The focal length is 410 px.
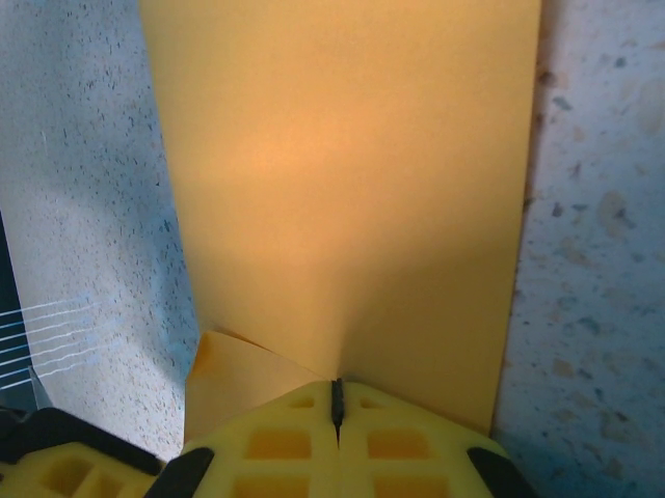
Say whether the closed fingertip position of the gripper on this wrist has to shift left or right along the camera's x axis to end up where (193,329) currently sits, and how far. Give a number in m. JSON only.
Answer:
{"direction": "left", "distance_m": 0.053}

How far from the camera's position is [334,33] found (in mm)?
76

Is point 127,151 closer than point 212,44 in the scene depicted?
No

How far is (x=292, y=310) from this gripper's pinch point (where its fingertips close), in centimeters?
2.5

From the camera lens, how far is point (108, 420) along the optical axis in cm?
28.5

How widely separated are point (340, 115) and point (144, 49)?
0.100 metres

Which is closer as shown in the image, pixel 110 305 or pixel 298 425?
pixel 298 425

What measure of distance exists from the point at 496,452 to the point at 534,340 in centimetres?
1.8

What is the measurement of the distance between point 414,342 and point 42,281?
1.390 ft

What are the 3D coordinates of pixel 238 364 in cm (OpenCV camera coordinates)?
(-2.9, 3.4, 12.3)

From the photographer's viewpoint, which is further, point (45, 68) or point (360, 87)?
point (45, 68)

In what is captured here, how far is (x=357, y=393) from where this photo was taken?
8.2cm

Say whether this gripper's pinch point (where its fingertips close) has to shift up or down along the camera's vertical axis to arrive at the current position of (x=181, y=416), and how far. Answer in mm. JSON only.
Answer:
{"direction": "down", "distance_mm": 37}

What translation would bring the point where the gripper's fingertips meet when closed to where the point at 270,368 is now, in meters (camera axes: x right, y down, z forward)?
(-0.019, -0.002, 0.020)

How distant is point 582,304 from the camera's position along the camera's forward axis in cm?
5.6

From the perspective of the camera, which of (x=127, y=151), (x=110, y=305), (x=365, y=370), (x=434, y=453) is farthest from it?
(x=110, y=305)

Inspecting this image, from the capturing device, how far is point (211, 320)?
0.435ft

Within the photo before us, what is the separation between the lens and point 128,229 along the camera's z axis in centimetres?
18.3

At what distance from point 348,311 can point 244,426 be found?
0.104 feet

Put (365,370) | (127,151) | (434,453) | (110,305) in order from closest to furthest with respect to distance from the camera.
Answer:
(434,453)
(365,370)
(127,151)
(110,305)

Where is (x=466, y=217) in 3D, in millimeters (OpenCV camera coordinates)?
(21, -6, 66)

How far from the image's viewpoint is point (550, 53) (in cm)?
5.3

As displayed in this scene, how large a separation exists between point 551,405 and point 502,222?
2.9 centimetres

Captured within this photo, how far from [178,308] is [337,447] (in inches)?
4.48

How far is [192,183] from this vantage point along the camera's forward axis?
124 millimetres

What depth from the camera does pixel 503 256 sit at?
0.063 m

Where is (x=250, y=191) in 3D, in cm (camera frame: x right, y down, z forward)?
(-2.1, -1.6, 10.3)
